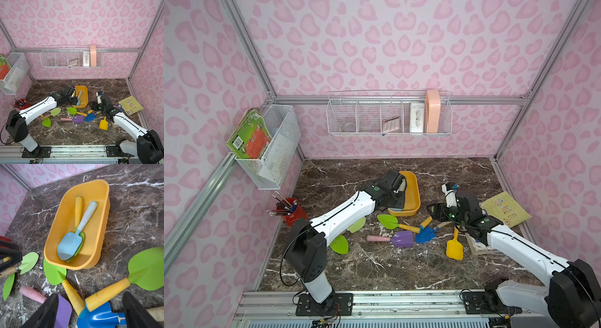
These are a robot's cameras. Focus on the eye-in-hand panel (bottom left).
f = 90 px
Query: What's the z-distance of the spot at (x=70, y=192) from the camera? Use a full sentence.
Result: The range from the camera to the spot at (x=70, y=192) is 317 mm.
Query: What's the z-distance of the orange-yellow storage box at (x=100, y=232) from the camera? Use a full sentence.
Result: The range from the camera to the orange-yellow storage box at (x=100, y=232) is 204 mm.
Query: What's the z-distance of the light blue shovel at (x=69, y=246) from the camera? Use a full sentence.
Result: The range from the camera to the light blue shovel at (x=69, y=246) is 286 mm.
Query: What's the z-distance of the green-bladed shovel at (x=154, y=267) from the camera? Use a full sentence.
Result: The range from the camera to the green-bladed shovel at (x=154, y=267) is 179 mm.
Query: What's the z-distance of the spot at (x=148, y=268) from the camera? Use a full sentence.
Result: The range from the camera to the spot at (x=148, y=268) is 185 mm.
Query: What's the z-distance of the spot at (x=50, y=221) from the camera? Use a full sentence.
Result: The range from the camera to the spot at (x=50, y=221) is 425 mm.
